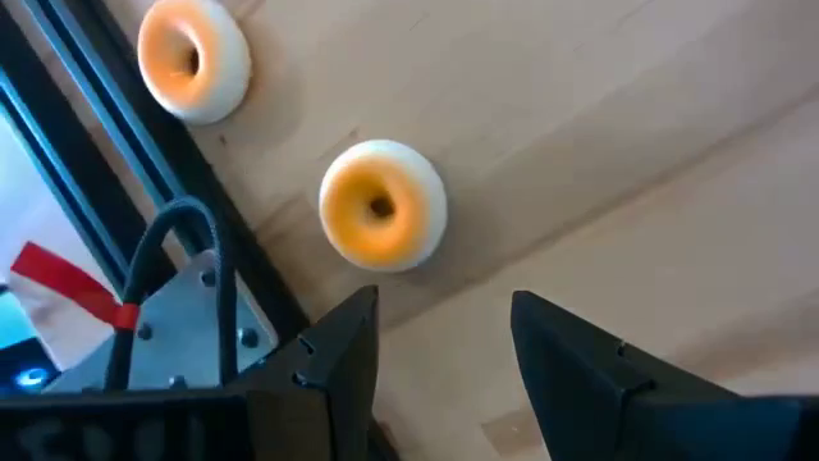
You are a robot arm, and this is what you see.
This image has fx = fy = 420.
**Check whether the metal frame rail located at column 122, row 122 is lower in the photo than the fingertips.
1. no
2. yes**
1. no

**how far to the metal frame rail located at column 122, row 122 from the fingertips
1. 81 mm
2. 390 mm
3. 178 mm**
3. 178 mm

